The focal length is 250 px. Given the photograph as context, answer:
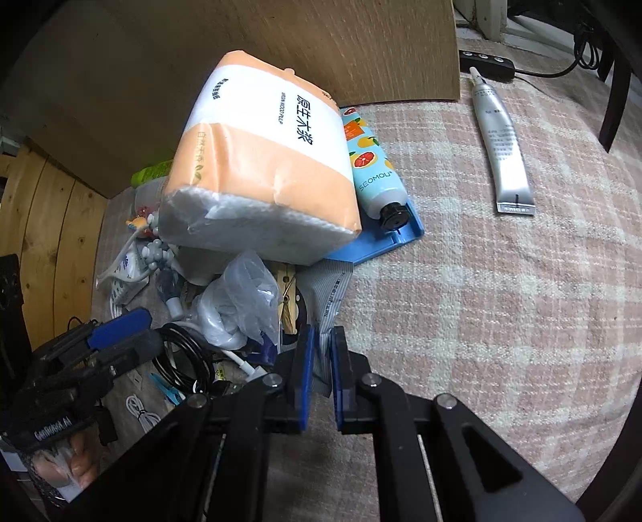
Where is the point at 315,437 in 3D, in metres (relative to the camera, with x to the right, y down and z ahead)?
(-0.003, 0.127, 0.151)

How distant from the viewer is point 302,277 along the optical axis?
0.164 m

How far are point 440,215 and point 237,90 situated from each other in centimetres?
13.8

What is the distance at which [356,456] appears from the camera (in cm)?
13.8

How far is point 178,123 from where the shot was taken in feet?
0.637

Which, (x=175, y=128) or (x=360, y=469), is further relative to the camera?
(x=175, y=128)

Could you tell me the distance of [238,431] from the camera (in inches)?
2.01

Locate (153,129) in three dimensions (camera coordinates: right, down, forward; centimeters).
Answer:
(-18.9, -15.4, 19.8)

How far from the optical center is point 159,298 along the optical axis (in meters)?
0.235

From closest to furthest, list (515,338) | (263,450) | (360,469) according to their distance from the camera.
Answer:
(263,450), (515,338), (360,469)

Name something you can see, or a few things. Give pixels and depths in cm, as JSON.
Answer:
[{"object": "plaid cloth", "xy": [502, 321], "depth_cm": 12.0}, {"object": "blue tray", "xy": [401, 237], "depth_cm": 14.9}, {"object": "silver tube", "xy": [502, 141], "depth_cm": 12.6}, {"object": "big orange-and-white tissue pack", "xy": [265, 161], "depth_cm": 9.3}, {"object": "flat grey foil packet", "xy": [327, 297], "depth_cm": 15.6}, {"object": "fruit-print tube", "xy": [369, 161], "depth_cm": 14.6}]

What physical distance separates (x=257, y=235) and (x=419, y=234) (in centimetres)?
9.7

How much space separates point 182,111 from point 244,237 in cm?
18.5

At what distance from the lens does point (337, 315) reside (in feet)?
0.518

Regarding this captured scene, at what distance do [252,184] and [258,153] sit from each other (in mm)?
15

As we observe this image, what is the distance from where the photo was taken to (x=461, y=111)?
0.469 feet

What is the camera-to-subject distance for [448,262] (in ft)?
0.453

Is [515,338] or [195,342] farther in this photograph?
[195,342]
